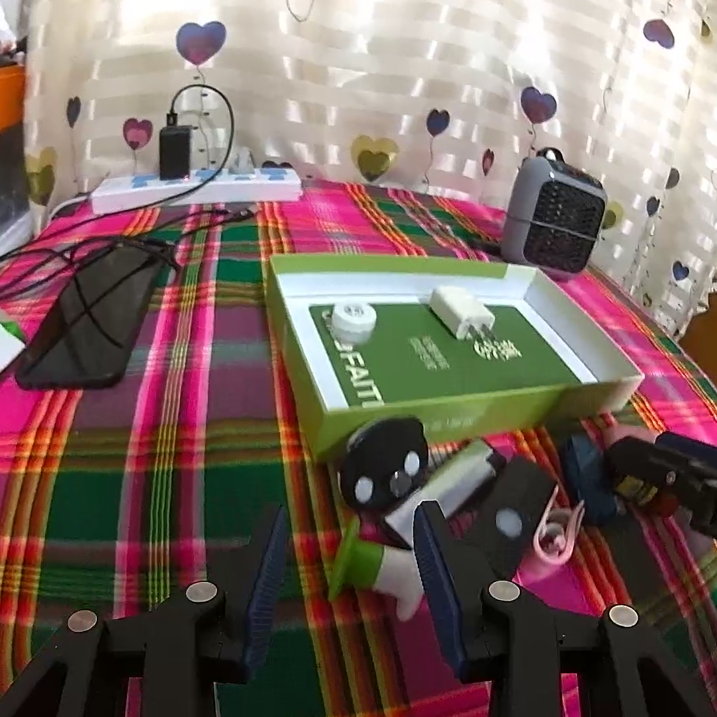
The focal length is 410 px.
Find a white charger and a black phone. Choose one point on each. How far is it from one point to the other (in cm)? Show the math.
White charger: at (459, 310), depth ≈ 26.9 cm
Black phone: at (90, 319), depth ≈ 22.3 cm
Gap in the image plane ≈ 24.4 cm
Depth gap = 26.9 - 22.3 = 4.6 cm
Total distance = sqrt(gap in the image plane^2 + depth gap^2) = sqrt(24.4^2 + 4.6^2) = 24.8 cm
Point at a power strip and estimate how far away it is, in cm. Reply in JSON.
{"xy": [260, 190], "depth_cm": 41.8}
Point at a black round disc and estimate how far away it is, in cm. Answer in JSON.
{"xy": [385, 465], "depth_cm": 16.9}
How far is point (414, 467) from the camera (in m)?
0.178
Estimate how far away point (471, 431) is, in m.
0.206
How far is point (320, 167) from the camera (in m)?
0.513
